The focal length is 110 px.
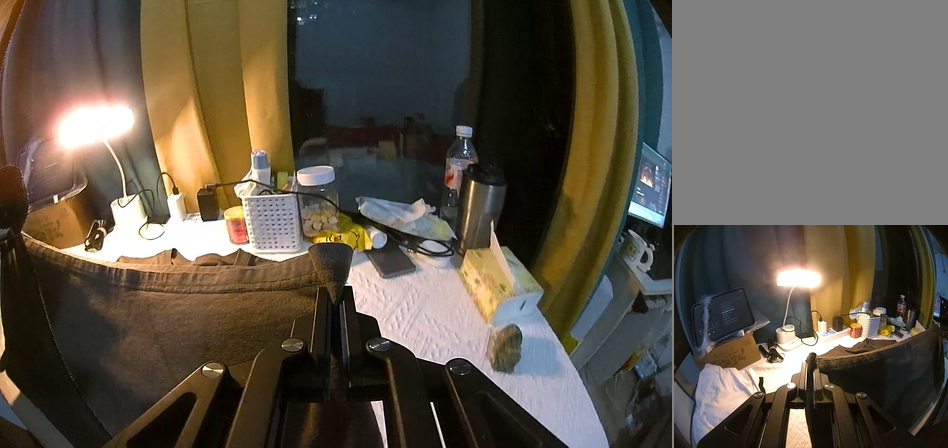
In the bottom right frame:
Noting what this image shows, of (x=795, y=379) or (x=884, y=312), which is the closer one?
(x=795, y=379)

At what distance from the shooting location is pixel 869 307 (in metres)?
0.482

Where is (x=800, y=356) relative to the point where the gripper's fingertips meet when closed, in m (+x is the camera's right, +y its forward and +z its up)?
(-0.039, 0.275, -0.034)

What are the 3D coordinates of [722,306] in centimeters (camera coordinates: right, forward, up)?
(-30.7, 26.0, 11.1)

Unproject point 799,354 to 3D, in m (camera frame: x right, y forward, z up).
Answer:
(-0.043, 0.410, -0.065)

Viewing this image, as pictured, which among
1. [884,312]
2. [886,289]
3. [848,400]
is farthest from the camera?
[886,289]

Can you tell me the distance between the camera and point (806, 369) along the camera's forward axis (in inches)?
3.97

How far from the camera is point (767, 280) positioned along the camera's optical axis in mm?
326

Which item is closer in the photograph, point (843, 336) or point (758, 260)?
point (758, 260)

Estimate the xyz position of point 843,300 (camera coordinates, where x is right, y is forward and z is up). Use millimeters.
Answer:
(167, 481, 187)

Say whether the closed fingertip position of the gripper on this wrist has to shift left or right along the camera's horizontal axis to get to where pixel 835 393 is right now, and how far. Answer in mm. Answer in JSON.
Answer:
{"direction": "right", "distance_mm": 18}

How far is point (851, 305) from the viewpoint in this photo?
0.519 meters

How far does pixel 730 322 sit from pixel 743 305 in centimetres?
7.5

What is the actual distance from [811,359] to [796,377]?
0.103 feet

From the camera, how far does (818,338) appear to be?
505 mm

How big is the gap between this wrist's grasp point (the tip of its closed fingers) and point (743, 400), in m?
0.236

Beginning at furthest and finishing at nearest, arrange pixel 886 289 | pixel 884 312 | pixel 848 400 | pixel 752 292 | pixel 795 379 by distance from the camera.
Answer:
1. pixel 886 289
2. pixel 884 312
3. pixel 752 292
4. pixel 795 379
5. pixel 848 400

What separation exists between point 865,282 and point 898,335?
355 millimetres

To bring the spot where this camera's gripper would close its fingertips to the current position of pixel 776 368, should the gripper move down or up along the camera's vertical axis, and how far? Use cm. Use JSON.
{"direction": "down", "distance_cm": 6.9}

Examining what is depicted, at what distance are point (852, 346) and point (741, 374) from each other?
0.433 m

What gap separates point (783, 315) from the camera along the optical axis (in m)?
0.438

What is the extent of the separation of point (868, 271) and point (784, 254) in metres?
0.370

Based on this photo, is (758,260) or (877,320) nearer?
(758,260)

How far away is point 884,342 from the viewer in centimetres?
41.4

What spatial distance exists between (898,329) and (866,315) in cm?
30.1

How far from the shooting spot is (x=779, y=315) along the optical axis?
16.94 inches

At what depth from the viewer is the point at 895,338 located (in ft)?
1.462
